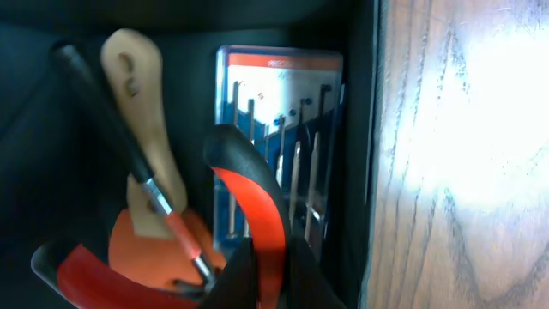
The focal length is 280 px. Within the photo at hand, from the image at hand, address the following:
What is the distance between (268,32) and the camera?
0.534 ft

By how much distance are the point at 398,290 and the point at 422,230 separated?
0.151ft

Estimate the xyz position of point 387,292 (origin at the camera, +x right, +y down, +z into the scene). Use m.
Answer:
(0.076, 0.094, 0.189)

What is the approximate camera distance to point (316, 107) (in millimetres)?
167

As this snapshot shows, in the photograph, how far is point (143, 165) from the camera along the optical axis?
0.166 meters

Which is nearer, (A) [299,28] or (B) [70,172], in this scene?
(A) [299,28]

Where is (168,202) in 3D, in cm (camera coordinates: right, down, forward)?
(-6.8, 3.0, 17.4)

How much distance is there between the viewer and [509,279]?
17.6cm

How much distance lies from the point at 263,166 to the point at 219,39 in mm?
118

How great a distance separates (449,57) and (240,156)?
145 mm

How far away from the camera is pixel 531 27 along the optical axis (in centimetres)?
14.7

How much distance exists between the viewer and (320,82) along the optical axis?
16.4cm

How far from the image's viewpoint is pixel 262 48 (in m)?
0.163

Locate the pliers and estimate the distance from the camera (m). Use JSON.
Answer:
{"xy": [260, 210], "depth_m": 0.080}

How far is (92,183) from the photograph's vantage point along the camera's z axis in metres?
0.194

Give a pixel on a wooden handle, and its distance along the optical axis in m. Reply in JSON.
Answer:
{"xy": [129, 47], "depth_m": 0.147}

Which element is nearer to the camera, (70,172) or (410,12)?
(410,12)

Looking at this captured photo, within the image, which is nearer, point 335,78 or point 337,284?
point 335,78

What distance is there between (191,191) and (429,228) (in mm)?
157
